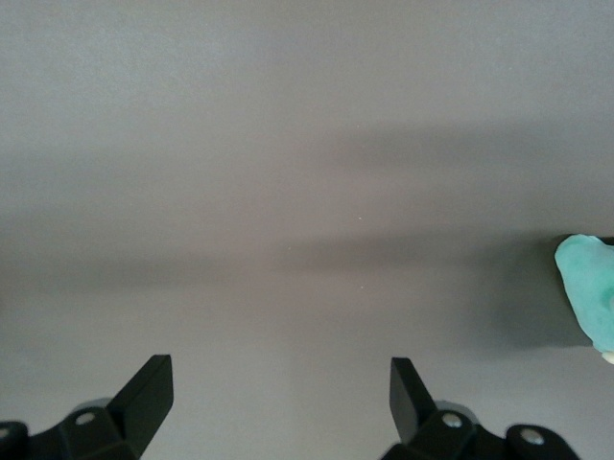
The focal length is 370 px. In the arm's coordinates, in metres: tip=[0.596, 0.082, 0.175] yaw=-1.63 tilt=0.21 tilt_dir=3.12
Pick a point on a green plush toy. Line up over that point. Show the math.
Green plush toy: at (585, 259)
Spot straight below the gripper: (293, 234)
Offset right in the image ≈ 0.247 m
Offset up in the image ≈ -0.015 m
Image right, in the arm's axes = (cos(yaw), sin(yaw)) = (cos(-1.63), sin(-1.63)) = (-0.059, -0.998)
Image up, in the arm's axes = (-sin(yaw), cos(yaw)) = (0.998, -0.059)
Move = offset right · image right + offset up · image up = 0.247 · (-0.059, -0.998) + (-0.015) · (0.998, -0.059) = (-0.030, -0.246) m
New position = tip + move = (0.596, 0.082) + (-0.030, -0.246) = (0.566, -0.164) m
Distance to move = √((-0.030)² + (-0.246)²) = 0.248 m
Lined up to begin with (within 0.02 m)? 0.248 ≥ 0.02, so no
